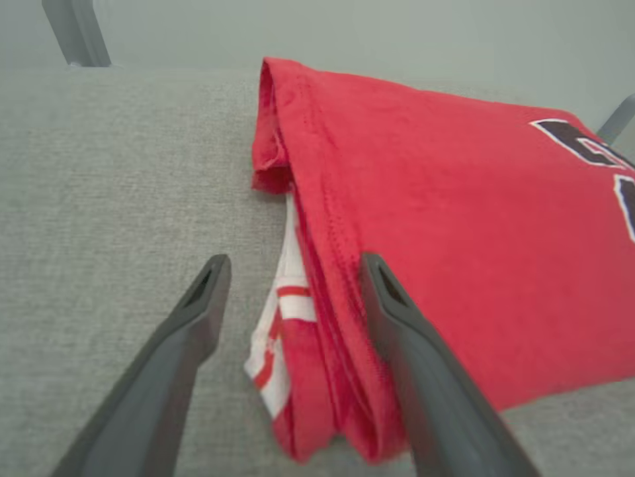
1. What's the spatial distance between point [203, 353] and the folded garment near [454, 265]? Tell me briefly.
Best guess: 3.7in.
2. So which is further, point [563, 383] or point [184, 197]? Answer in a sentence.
That would be point [184, 197].
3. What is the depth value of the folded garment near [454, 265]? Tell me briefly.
5.0in.
